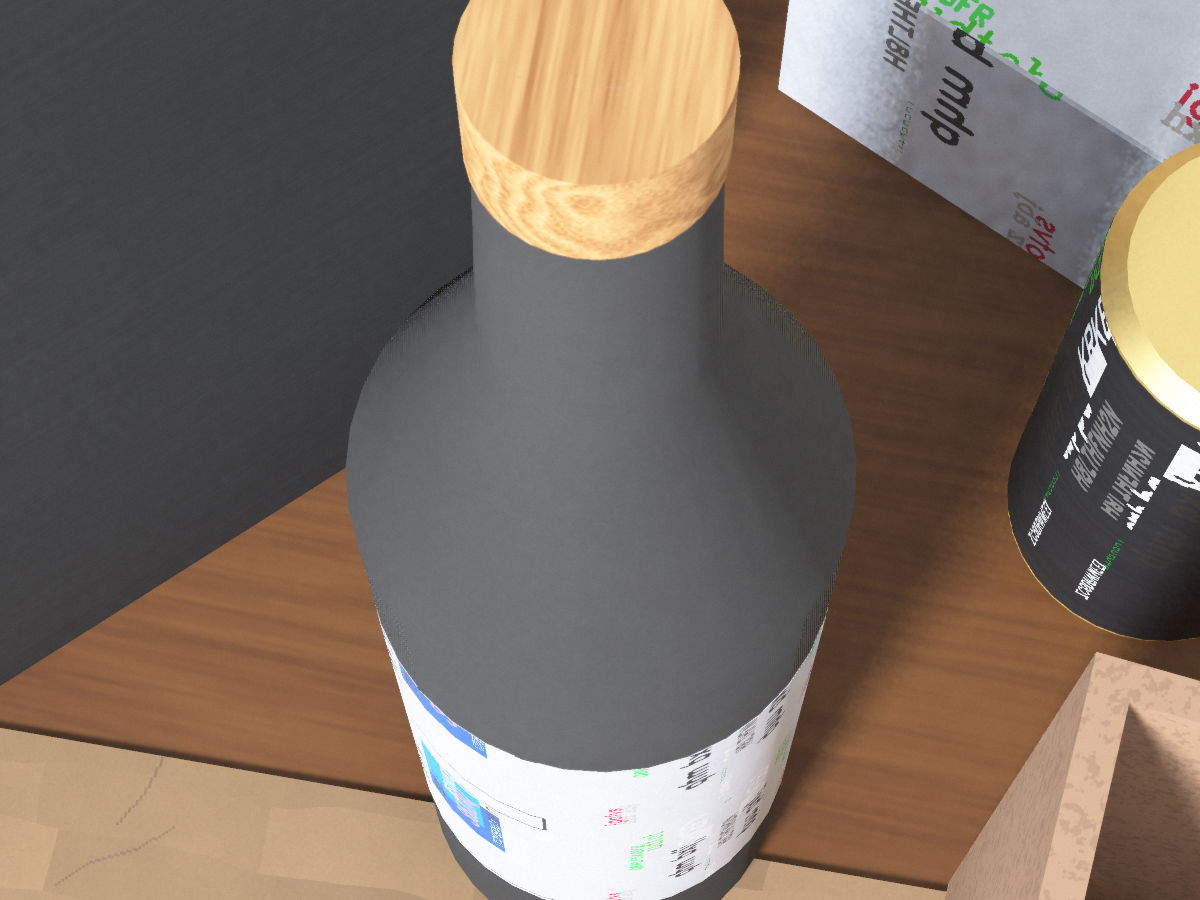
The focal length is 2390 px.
### Distance of the bottle seen at (601, 472) from camera < 0.6 meters? Yes or no?
yes

### Could you figure out which of pixel (1098, 226) and pixel (1102, 837) is farther away? Answer in a sentence.
As for pixel (1098, 226) and pixel (1102, 837), the farther away is pixel (1098, 226).

### I'd like the distance from the camera to pixel (145, 113). Answer in a sentence.
Relative to the camera, pixel (145, 113) sits at a depth of 0.385 meters.

### How far back from the lens is pixel (192, 870)? Answer in a sentence.
In this image, the depth of pixel (192, 870) is roughly 0.520 meters.

